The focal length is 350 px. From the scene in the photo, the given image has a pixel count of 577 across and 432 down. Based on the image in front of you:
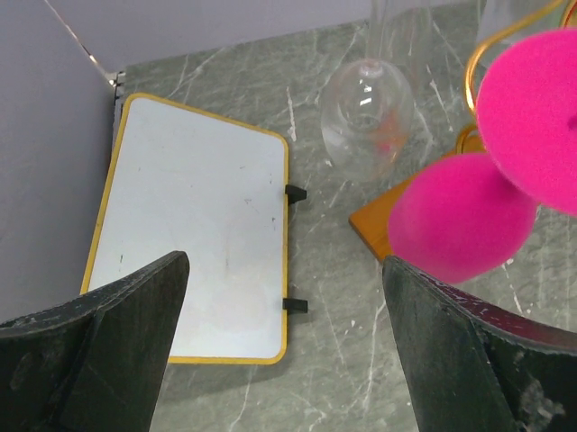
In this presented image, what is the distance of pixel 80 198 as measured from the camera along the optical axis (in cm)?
49.9

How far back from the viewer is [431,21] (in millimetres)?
586

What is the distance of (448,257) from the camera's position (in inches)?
8.45

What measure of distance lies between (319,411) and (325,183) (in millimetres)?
284

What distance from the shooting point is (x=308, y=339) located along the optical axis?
1.370 ft

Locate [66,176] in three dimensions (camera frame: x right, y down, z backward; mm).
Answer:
(-302, -57, -477)

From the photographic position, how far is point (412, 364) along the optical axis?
115 mm

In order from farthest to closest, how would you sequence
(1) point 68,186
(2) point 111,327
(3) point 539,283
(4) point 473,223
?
(1) point 68,186 > (3) point 539,283 > (4) point 473,223 > (2) point 111,327

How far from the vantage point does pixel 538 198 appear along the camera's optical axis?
114 millimetres

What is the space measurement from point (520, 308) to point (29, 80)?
65.6 cm

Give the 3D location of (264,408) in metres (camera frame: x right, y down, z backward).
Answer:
(-0.026, 0.214, -0.395)

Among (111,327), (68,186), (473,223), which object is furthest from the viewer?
(68,186)

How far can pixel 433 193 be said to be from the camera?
20.7 centimetres

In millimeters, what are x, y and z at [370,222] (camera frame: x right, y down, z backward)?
(103, 5, -442)

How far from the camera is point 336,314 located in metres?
0.425

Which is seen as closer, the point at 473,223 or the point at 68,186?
the point at 473,223

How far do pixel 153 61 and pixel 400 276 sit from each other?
0.641 meters

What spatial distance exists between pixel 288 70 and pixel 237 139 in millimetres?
196

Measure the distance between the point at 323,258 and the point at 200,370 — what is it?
0.658 ft

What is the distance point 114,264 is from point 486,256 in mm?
316

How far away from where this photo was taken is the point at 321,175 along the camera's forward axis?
49.8cm

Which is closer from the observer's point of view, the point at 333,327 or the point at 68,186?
the point at 333,327

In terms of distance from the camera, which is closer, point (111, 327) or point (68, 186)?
point (111, 327)
